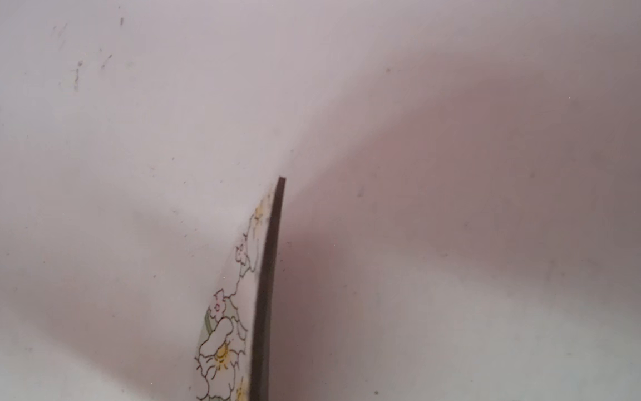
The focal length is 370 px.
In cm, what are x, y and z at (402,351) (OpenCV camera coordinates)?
(3.8, 6.9, 18.4)

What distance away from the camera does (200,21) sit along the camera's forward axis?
0.820ft

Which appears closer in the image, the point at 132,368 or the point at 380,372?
the point at 380,372

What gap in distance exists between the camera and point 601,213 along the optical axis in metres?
0.182

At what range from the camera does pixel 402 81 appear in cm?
21.3

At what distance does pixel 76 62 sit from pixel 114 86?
0.046 metres

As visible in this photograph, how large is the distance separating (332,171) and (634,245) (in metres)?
0.131

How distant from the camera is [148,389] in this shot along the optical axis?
0.205 m

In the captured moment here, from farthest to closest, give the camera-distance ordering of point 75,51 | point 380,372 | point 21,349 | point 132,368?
point 75,51 > point 21,349 > point 132,368 > point 380,372

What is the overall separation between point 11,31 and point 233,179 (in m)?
0.253

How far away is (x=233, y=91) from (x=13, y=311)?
0.221 m

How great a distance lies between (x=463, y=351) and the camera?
0.179m

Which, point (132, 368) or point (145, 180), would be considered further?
point (145, 180)

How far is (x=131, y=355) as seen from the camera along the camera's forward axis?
21.2 cm

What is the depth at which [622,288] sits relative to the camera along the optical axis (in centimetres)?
17.4

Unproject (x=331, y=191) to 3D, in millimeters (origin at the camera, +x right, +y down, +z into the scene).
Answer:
(4, -3, 207)

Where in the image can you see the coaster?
[223,349]

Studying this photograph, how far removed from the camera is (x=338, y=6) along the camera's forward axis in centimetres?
23.0
